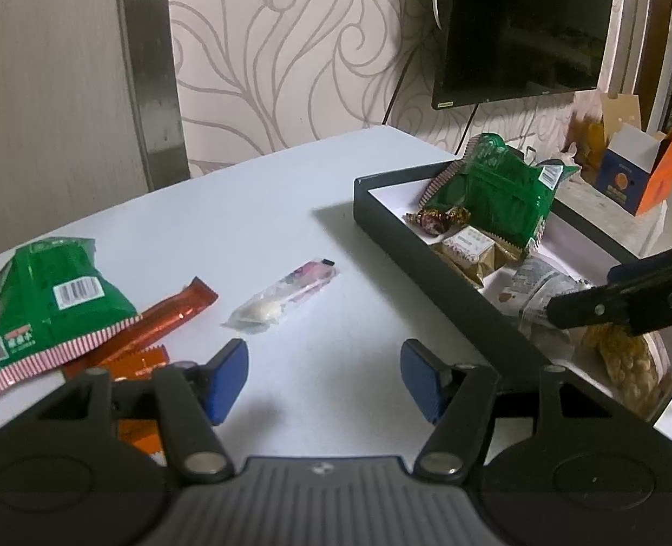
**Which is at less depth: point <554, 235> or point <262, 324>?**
Point <262, 324>.

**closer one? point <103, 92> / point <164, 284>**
Point <164, 284>.

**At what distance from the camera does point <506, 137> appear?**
~1.005 meters.

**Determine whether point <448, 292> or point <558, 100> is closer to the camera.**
Point <448, 292>.

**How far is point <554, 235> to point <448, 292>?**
~0.163 meters.

